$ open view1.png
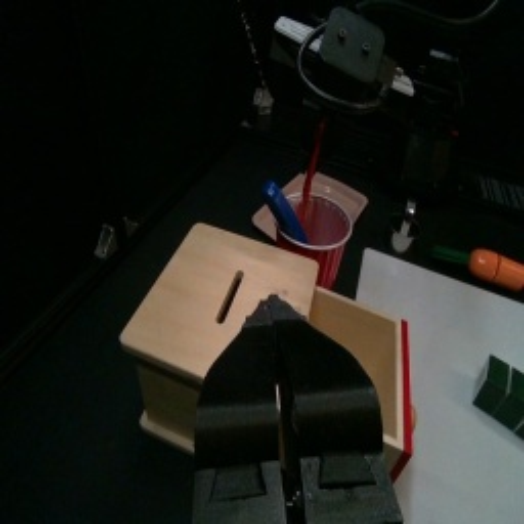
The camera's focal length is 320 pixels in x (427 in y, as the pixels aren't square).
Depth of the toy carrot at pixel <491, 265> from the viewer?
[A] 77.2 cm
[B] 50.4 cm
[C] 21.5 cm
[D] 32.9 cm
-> B
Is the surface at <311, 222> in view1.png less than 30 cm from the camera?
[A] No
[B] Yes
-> A
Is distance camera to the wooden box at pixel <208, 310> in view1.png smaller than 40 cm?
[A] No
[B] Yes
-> B
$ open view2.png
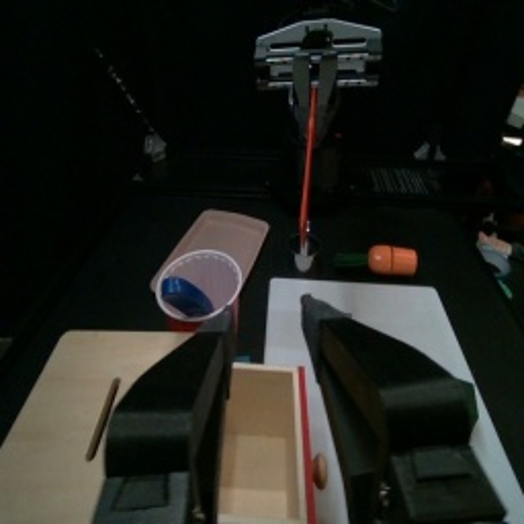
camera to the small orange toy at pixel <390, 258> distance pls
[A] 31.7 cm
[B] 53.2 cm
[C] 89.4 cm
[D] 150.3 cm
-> B
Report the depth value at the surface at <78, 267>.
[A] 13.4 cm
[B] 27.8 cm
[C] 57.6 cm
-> C
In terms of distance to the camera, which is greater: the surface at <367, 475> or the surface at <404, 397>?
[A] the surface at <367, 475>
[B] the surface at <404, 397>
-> A
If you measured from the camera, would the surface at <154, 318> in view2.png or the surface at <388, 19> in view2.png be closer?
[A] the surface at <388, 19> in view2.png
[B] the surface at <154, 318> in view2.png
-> B
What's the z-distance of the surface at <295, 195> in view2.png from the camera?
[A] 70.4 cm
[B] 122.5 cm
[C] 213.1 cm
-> A
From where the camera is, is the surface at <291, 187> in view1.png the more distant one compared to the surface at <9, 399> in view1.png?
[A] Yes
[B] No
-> A
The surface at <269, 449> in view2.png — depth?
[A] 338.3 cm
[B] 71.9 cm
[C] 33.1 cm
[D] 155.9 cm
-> C
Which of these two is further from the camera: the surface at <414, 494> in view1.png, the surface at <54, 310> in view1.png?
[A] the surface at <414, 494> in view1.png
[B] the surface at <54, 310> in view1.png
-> B
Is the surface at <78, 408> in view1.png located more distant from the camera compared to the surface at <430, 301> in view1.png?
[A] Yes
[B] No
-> B
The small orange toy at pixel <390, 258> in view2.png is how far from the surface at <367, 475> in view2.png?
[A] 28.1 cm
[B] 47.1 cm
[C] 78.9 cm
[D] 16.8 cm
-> B
